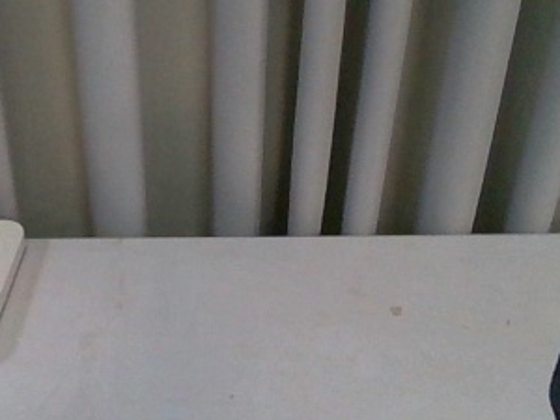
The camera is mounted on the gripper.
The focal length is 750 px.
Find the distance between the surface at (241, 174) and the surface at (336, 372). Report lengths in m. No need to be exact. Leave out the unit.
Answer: 0.20
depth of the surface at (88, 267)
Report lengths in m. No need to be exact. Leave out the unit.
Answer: 0.55
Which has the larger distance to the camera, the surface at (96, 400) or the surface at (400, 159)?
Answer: surface at (400, 159)
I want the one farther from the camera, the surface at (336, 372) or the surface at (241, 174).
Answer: surface at (241, 174)
